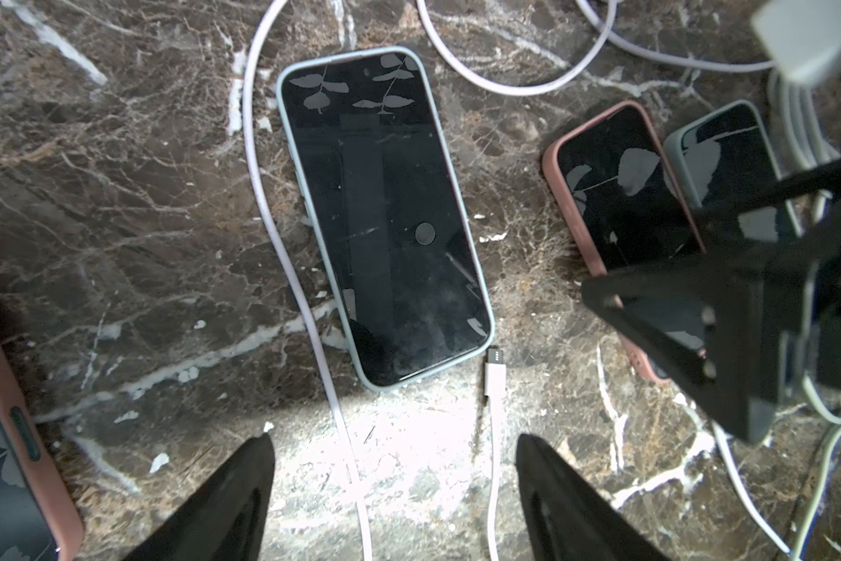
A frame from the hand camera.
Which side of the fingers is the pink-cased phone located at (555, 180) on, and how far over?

Right by 93 mm.

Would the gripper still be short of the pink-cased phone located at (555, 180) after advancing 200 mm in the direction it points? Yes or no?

No.

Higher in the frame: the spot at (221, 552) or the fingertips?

The fingertips.

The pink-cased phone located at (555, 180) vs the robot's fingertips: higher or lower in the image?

Higher.

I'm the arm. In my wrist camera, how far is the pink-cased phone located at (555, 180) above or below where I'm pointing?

Up by 51 mm.

